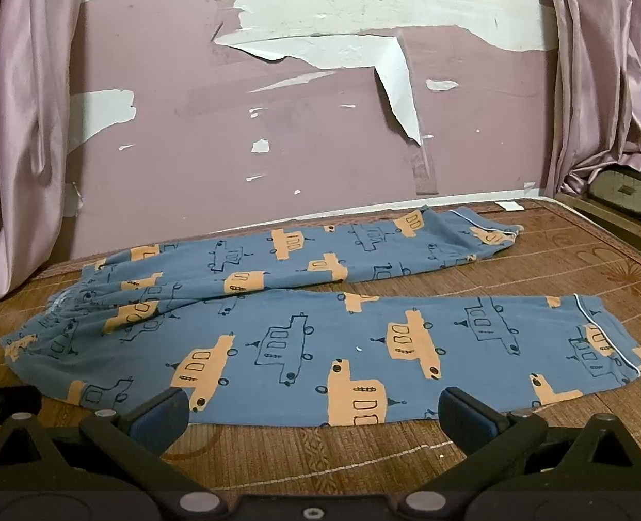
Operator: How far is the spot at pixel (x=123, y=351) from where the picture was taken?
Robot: ~31.4 cm.
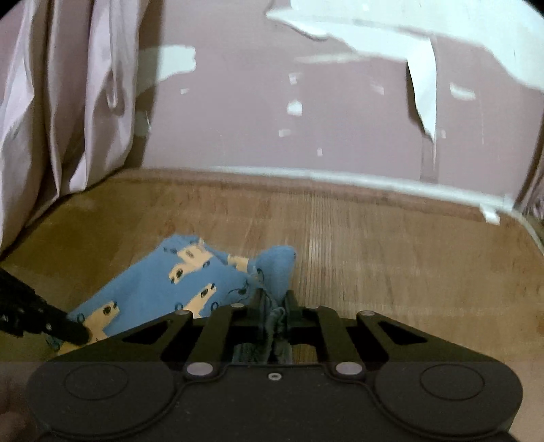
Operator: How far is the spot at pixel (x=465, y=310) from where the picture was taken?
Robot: ~23.0 cm.
